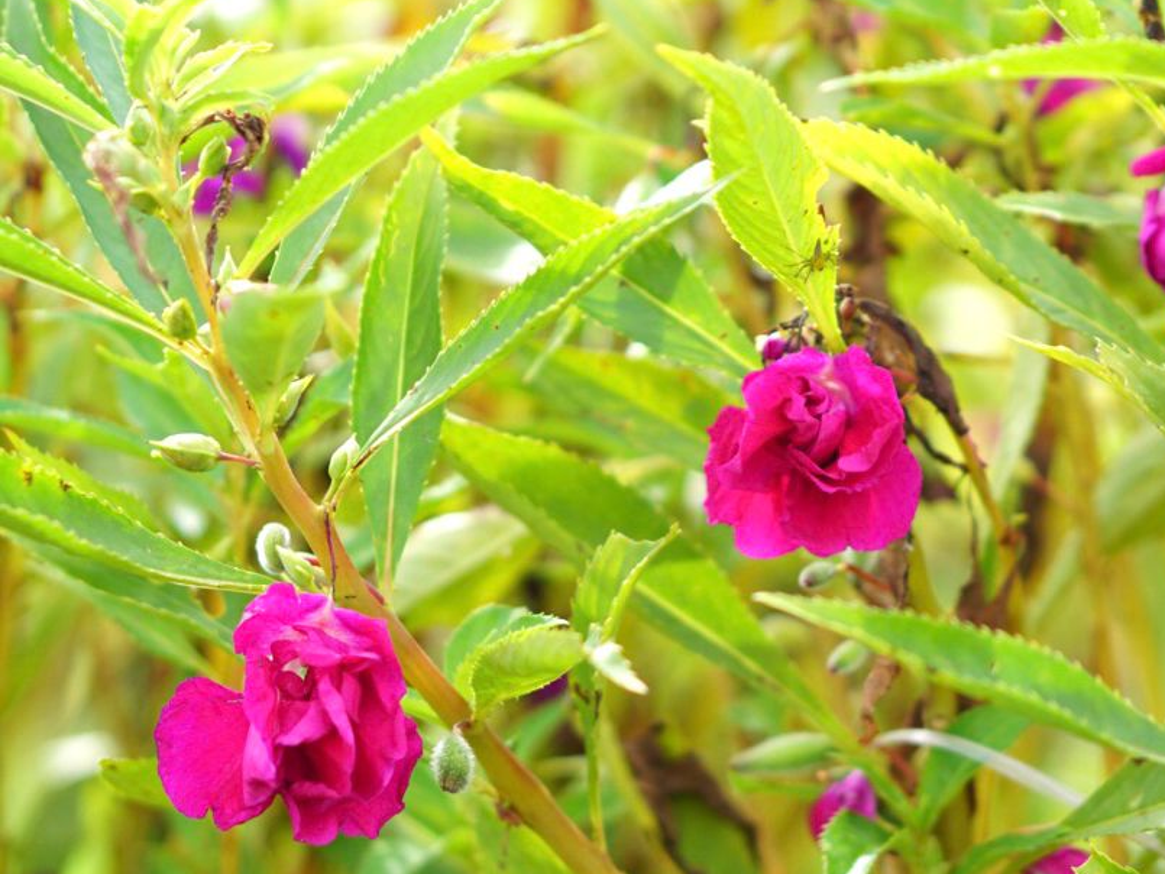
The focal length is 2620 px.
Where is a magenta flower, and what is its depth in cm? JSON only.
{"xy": [295, 725], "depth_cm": 43.2}
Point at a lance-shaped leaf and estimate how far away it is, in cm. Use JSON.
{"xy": [1100, 65], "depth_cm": 41.9}
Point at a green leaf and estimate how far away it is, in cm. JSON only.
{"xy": [1002, 673], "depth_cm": 39.7}
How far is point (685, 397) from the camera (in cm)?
55.8
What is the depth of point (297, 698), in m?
0.436
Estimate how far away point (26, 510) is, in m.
0.447
